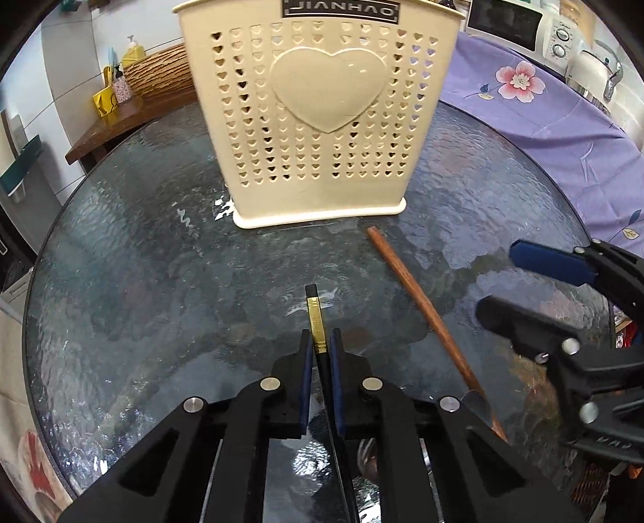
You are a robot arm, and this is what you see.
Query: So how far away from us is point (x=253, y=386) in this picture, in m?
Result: approx. 0.075 m
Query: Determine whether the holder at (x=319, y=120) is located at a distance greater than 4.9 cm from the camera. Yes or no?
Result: yes
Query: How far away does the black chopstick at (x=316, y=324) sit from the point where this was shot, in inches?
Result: approx. 5.0 in
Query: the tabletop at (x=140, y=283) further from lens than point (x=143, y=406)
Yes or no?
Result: yes
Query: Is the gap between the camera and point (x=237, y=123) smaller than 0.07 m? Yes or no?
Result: no
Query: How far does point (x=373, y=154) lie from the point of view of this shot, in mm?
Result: approx. 143 mm
